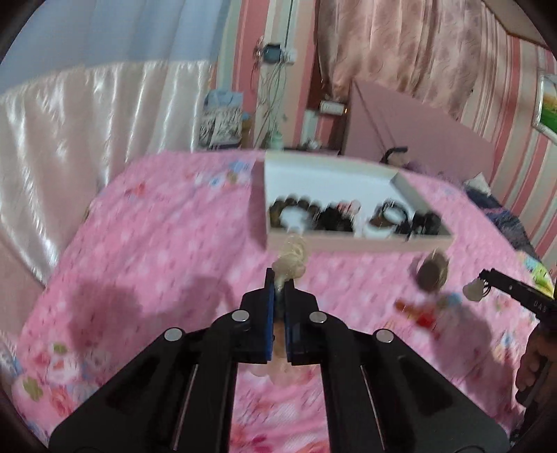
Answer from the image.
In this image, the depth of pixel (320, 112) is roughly 113.8cm.
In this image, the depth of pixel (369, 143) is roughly 116.5cm.
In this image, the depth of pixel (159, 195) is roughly 30.3cm.
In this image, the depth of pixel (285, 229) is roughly 28.2cm.
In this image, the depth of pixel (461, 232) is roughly 35.0cm.
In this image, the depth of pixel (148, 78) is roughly 35.3cm.
